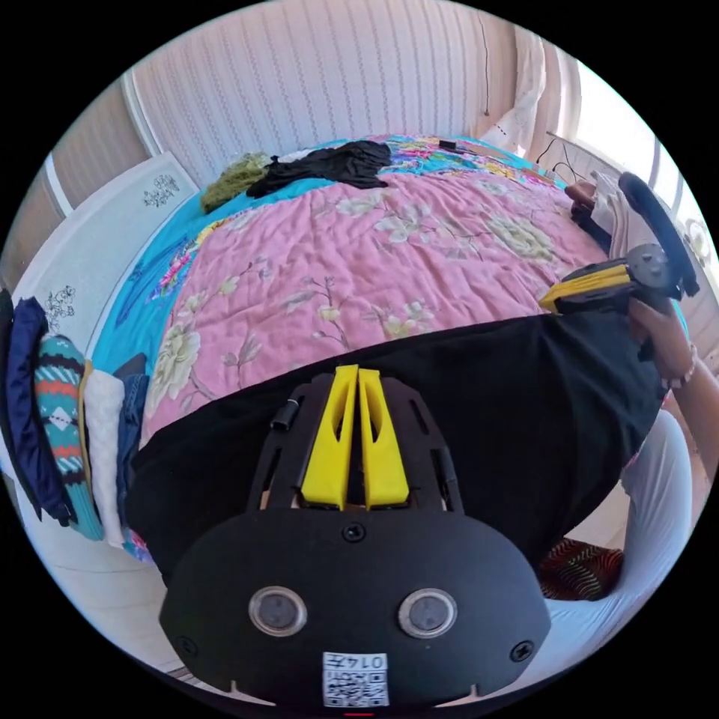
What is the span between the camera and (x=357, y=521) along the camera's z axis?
50mm

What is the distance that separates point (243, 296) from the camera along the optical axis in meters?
0.41

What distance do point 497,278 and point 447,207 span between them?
0.991 ft

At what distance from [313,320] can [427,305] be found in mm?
191

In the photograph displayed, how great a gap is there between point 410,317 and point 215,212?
3.966 feet

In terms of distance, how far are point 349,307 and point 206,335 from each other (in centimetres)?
31.8

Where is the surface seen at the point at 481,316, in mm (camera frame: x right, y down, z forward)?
(202, -87, 322)

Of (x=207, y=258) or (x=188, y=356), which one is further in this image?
(x=207, y=258)

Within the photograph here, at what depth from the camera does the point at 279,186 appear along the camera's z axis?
71.3 centimetres

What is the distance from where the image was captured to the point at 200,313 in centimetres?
41.5

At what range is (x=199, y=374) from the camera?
33.1cm

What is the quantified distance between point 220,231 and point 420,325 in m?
0.82

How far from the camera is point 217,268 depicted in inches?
18.96

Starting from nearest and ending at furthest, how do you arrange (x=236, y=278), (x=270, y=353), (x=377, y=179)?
(x=270, y=353), (x=236, y=278), (x=377, y=179)

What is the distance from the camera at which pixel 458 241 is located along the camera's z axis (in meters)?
0.42

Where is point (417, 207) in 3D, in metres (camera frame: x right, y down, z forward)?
(0.156, -0.457, 0.489)

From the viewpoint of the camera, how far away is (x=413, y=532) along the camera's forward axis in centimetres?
4.6

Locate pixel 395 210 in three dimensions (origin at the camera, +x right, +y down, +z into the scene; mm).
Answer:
(92, -436, 488)

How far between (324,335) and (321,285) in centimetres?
11.7

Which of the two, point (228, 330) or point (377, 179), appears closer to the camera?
point (228, 330)

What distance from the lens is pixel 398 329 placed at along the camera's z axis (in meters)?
0.32

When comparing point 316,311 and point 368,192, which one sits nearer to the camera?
point 316,311

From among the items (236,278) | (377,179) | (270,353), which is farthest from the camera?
(377,179)
